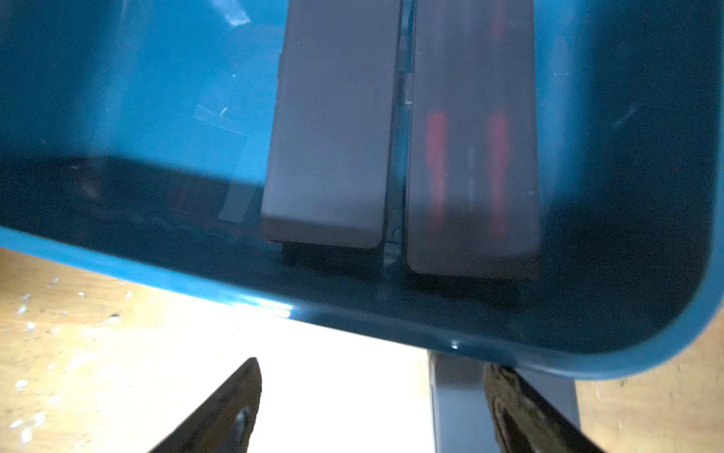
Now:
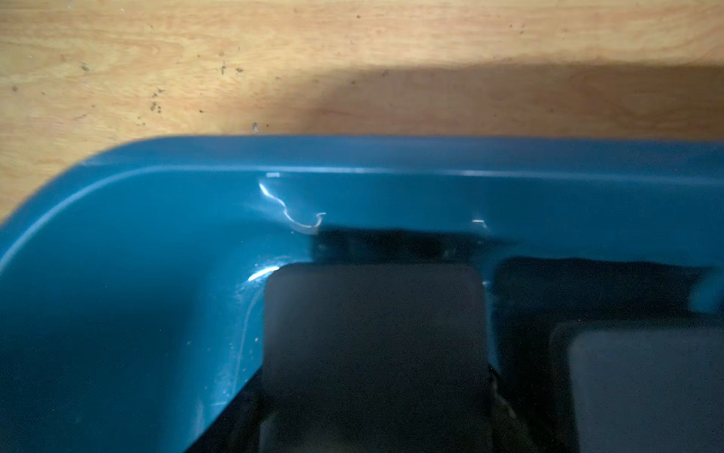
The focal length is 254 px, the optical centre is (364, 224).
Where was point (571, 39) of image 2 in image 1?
out of view
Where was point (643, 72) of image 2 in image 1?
out of view
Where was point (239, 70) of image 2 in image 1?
out of view
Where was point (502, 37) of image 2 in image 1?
out of view
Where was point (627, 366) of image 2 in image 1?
out of view
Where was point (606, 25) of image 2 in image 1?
out of view
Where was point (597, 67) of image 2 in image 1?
out of view
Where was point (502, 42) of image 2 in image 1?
out of view
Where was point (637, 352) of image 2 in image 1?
out of view
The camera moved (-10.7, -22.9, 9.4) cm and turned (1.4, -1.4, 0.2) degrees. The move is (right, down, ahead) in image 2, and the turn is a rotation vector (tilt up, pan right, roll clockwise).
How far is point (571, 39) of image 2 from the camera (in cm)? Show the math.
Same point in image 1: out of view, so can't triangulate
Estimated depth ≈ 12.8 cm
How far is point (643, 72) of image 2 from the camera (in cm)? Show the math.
Same point in image 1: out of view, so can't triangulate
Estimated depth ≈ 12.1 cm
